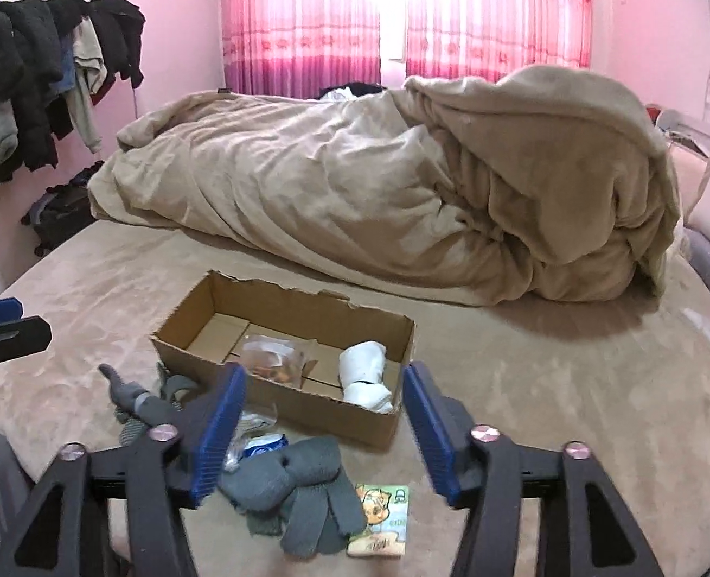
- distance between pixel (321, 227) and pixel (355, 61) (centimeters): 243.4
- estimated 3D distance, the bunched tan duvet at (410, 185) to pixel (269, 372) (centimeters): 29.7
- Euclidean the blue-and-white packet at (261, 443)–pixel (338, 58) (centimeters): 276.2
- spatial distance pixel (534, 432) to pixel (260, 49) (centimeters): 304.9
